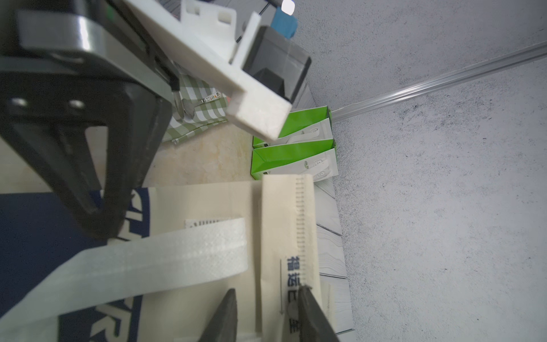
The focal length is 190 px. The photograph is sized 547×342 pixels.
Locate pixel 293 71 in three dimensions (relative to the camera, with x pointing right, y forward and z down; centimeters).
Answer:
(1.2, 9.6, -5.2)

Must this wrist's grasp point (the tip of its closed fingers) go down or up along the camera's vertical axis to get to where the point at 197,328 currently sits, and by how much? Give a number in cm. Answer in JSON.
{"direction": "down", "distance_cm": 1.8}

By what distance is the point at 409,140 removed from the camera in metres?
0.622

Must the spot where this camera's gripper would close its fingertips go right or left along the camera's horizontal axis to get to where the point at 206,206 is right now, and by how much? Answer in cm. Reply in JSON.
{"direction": "left", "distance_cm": 3.5}

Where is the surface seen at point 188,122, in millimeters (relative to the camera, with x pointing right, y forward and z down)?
(-161, 378, -110)

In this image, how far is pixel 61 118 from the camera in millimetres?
88

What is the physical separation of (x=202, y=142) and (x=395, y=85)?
26.27 inches

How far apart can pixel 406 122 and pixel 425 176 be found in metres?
0.185

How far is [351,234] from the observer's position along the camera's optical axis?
0.603 m

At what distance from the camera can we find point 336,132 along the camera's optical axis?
2.417 ft

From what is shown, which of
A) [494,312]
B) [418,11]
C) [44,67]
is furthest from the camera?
[418,11]

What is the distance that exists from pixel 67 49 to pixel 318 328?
0.391 ft

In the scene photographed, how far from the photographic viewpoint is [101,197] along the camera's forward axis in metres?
0.105

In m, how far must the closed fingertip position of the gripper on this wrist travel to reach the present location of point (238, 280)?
0.018

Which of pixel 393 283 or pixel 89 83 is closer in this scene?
pixel 89 83

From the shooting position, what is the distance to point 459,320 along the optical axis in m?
0.448

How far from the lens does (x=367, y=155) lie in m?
0.663

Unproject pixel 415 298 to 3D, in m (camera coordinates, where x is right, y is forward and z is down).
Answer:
(0.377, 0.494, 0.280)

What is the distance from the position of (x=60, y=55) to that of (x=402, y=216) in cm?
69.2

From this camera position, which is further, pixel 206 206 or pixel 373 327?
pixel 373 327

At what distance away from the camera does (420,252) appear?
519 millimetres

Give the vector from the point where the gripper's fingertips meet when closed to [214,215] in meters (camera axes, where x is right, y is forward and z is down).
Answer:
(-0.031, 0.009, -0.034)

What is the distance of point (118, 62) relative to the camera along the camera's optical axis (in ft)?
0.239

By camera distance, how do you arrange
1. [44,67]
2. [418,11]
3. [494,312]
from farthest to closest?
[418,11] > [494,312] > [44,67]

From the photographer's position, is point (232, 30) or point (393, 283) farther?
point (393, 283)

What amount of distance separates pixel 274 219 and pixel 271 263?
0.019m

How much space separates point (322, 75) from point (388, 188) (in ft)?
1.305
